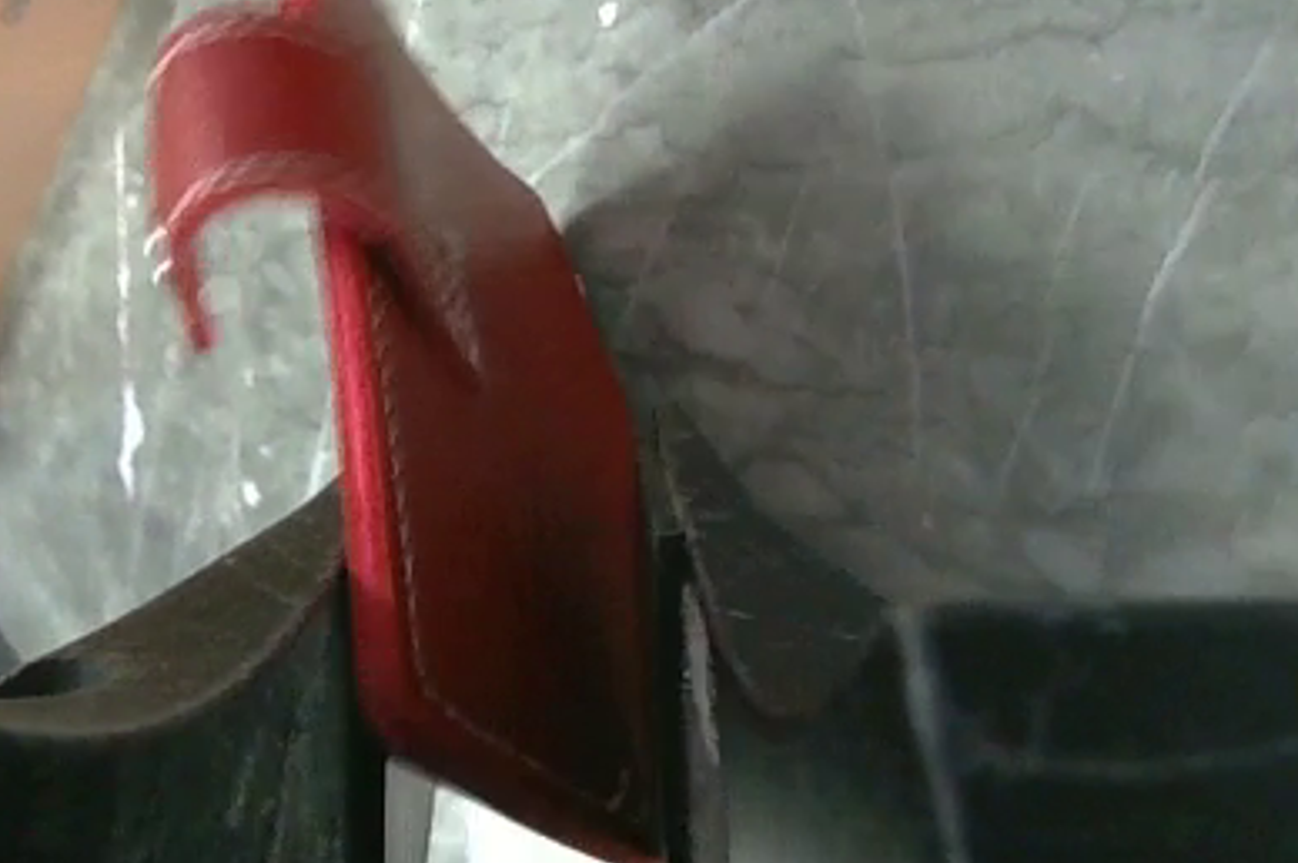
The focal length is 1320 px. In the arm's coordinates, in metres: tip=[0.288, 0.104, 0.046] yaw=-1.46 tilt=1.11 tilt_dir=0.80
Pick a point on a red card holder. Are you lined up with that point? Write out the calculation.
Red card holder: pixel (500, 610)
Going straight down, the gripper lands at: (570, 413)
Gap right in the picture ≈ 0.025 m, ignoring height (the point only appears left of the landing spot because of the viewpoint)
Gap up in the picture ≈ -0.009 m
Picture right, in the arm's axes = (cos(yaw), sin(yaw)) = (cos(-1.46), sin(-1.46)) = (0.111, -0.994)
Picture up, in the arm's axes = (-sin(yaw), cos(yaw)) = (0.994, 0.111)
Move = gap right · picture right + gap up · picture up = 0.025 · (0.111, -0.994) + (-0.009) · (0.994, 0.111) = (-0.006, -0.026) m
New position = tip + move = (0.288, 0.104) + (-0.006, -0.026) = (0.282, 0.078) m
Distance to move = √((-0.006)² + (-0.026)²) = 0.027 m
Lined up (within 0.02 m)? 0.027 ≥ 0.02, so no
